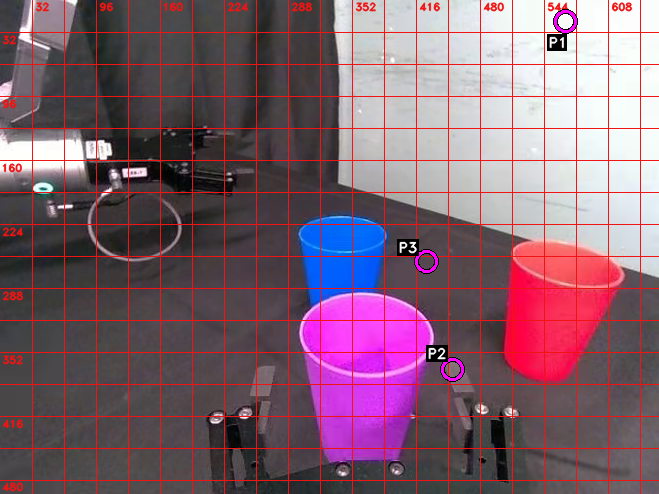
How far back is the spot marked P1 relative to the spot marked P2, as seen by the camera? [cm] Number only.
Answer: 45.1
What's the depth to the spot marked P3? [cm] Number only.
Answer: 42.9
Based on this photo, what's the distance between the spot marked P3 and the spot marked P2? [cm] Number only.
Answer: 26.5
